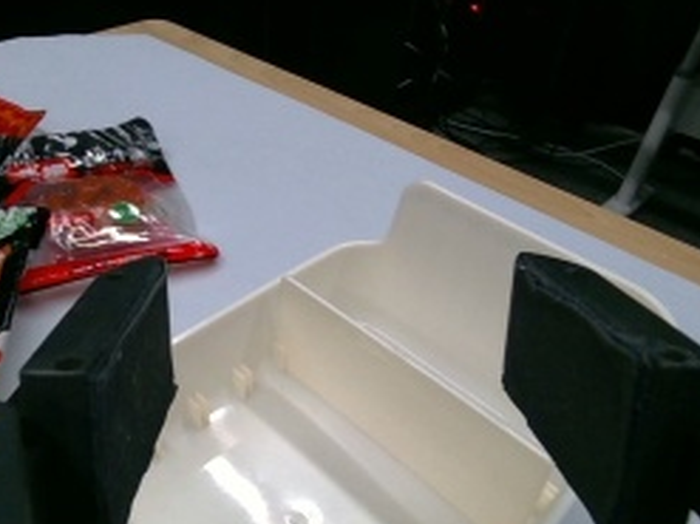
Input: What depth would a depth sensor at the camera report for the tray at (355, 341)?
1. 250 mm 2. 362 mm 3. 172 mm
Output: 1
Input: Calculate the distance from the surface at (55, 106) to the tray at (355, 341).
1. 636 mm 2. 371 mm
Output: 2
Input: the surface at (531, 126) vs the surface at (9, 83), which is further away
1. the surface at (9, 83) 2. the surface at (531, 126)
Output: 2
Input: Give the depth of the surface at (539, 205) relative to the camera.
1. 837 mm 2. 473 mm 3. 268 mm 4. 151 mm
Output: 2
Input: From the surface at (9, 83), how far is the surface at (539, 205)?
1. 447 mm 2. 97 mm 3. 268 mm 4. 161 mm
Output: 1
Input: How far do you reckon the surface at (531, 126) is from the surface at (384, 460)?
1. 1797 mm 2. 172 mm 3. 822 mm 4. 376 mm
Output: 1
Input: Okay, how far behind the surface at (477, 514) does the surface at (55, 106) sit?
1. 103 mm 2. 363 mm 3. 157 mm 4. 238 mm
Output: 4
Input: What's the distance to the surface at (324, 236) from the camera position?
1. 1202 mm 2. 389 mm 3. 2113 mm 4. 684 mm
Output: 2
